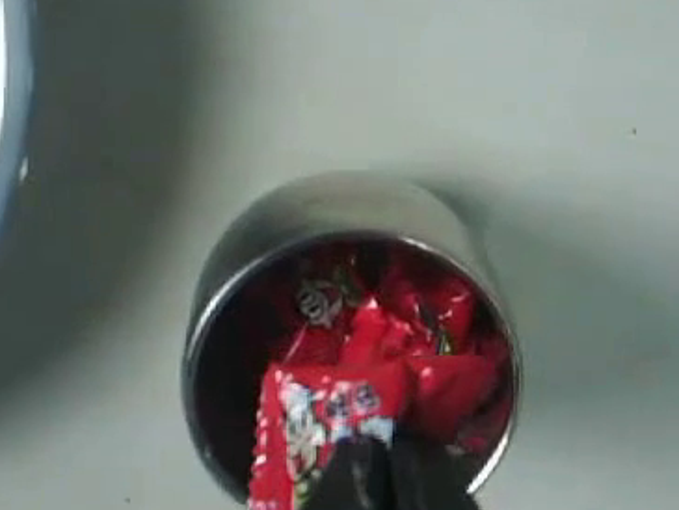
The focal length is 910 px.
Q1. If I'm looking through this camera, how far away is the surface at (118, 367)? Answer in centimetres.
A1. 25.8 centimetres

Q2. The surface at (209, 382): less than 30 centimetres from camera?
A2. Yes

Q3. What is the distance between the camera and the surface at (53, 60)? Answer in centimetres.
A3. 23.9 centimetres

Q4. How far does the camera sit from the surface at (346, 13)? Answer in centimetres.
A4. 23.6 centimetres

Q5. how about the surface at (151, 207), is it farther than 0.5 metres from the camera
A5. No

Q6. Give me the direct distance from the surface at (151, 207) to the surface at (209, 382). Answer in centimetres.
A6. 7.7 centimetres

